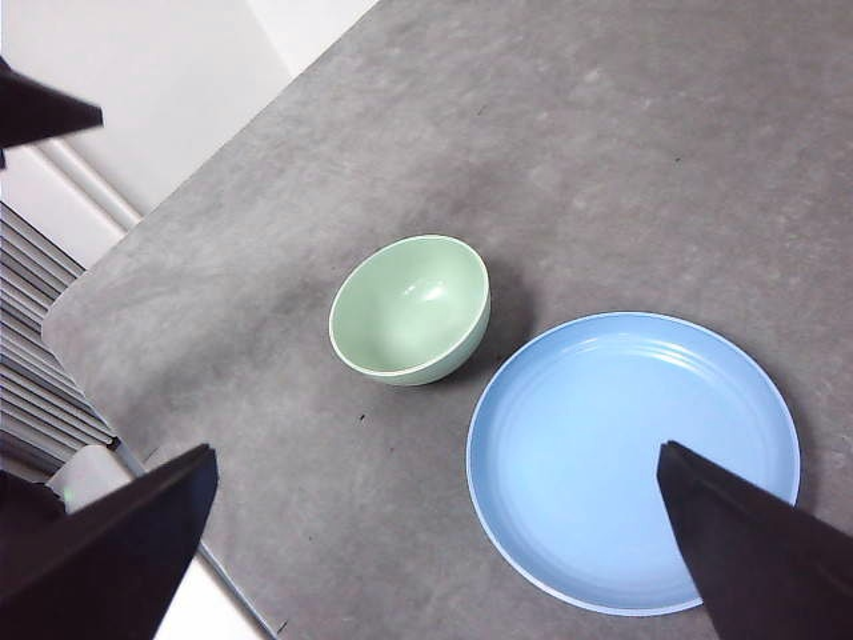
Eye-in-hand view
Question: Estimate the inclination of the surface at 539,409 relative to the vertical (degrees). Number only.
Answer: 85

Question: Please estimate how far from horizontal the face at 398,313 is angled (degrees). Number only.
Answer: 16

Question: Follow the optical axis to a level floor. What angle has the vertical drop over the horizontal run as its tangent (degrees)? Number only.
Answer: 49

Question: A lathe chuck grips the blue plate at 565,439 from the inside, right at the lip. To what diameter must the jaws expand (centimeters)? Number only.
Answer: 19

